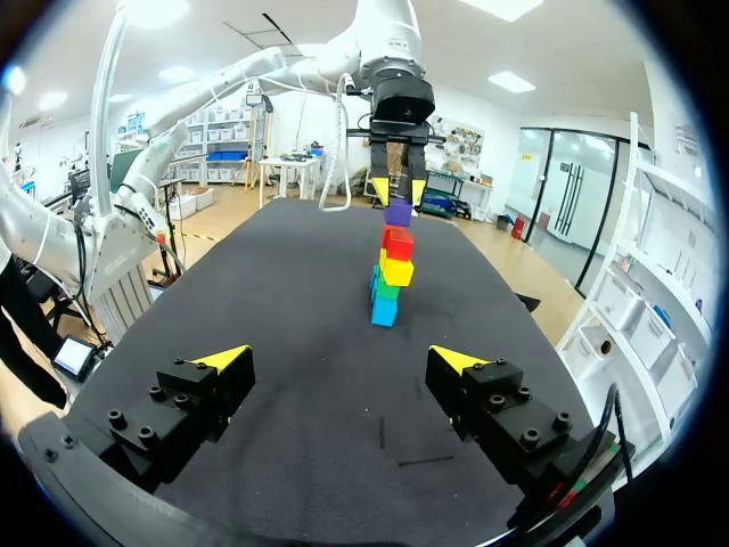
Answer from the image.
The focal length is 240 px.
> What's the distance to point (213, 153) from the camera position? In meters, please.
~3.928 m.
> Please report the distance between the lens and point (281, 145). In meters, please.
~4.039 m.
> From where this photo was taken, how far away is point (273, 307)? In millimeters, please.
~332 mm.
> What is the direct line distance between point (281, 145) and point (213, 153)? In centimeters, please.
~146.7 cm.
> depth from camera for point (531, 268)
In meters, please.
~2.687 m.
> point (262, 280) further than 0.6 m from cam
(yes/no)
No.
